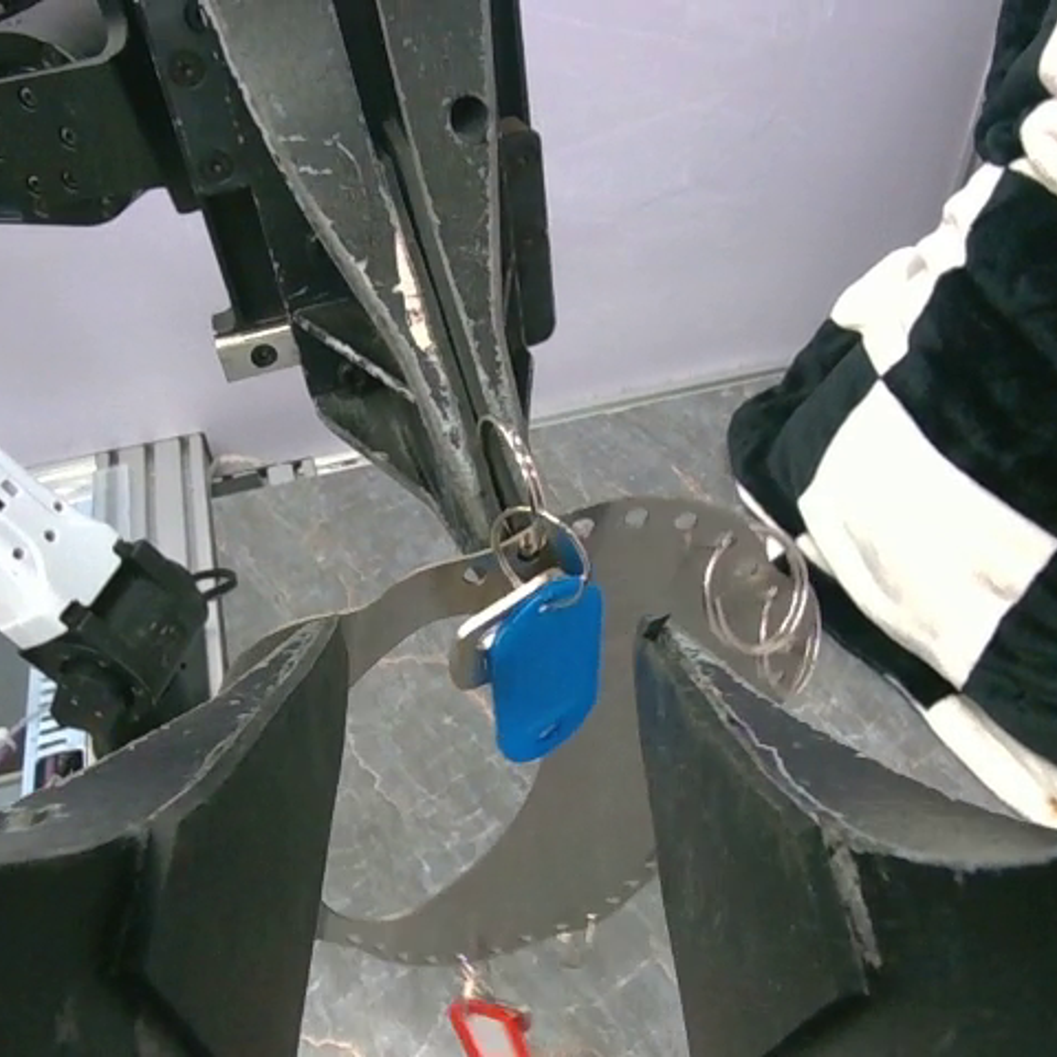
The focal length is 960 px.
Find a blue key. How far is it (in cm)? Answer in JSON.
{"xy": [547, 639], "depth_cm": 15.3}
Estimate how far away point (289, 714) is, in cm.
10.8
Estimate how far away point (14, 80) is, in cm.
25.6
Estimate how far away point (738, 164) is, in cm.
79.4
